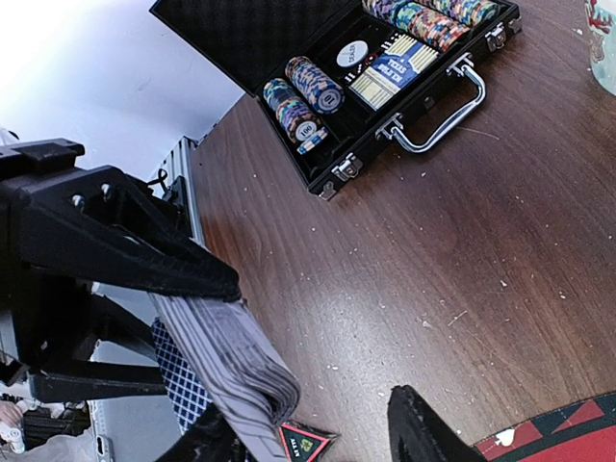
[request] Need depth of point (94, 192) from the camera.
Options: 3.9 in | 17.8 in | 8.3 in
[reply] 3.9 in
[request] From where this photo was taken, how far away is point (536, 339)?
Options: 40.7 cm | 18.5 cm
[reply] 18.5 cm
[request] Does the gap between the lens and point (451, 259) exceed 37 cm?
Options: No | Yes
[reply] No
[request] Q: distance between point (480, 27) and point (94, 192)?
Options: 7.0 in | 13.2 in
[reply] 13.2 in
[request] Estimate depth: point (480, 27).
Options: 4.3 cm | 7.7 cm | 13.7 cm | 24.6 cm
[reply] 24.6 cm
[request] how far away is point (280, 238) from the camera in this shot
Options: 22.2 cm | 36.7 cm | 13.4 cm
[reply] 36.7 cm
